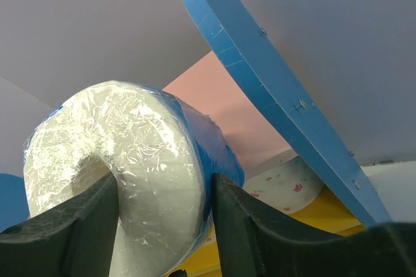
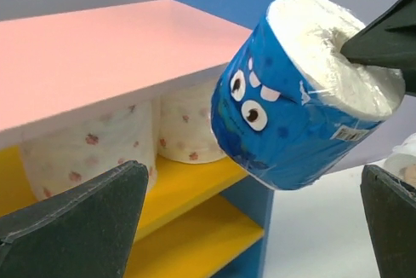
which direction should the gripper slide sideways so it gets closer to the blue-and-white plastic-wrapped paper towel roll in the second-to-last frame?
left
